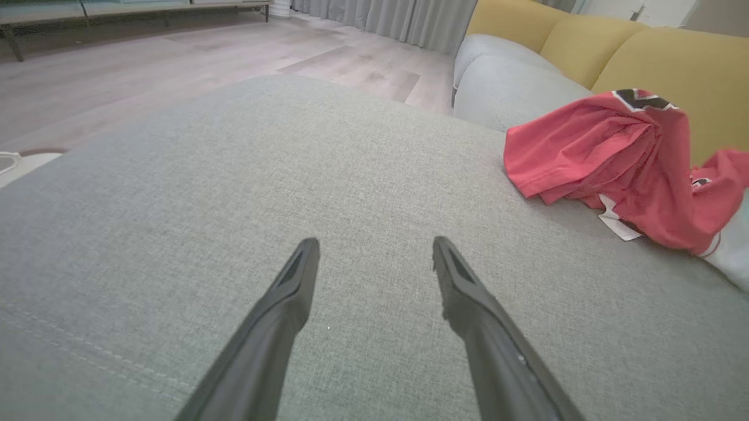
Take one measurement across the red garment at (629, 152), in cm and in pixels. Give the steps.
Actual size ≈ 9.8 cm
Opposite edges: (613, 200), (650, 94)
Size in pixels = √((650 − 613)² + (200 − 94)²) = 112 px
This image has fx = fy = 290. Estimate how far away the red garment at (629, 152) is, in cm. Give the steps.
Distance from the camera = focal length × actual size / size in pixels = 290 × 9.8 / 112 = 25.4 cm
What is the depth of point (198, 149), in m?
0.246
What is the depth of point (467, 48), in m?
1.879
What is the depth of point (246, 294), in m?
0.166
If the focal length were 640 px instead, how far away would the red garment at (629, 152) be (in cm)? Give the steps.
Distance from the camera = focal length × actual size / size in pixels = 640 × 9.8 / 112 = 56.0 cm
